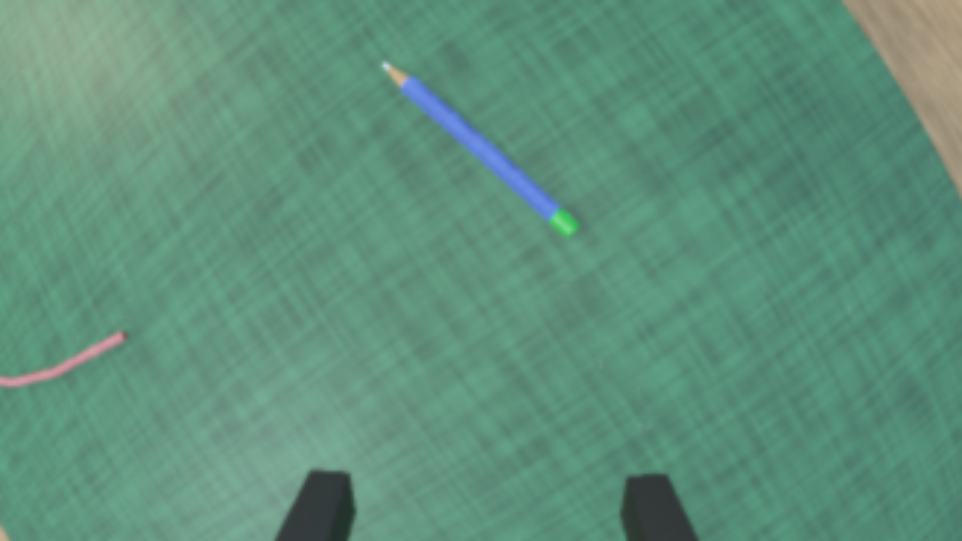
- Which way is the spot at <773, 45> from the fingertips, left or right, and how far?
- 12.6 centimeters right
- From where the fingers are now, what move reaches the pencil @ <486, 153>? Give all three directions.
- 0.2 centimeters left, 4.2 centimeters up, 15.0 centimeters forward
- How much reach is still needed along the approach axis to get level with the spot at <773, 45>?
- ~16.3 centimeters
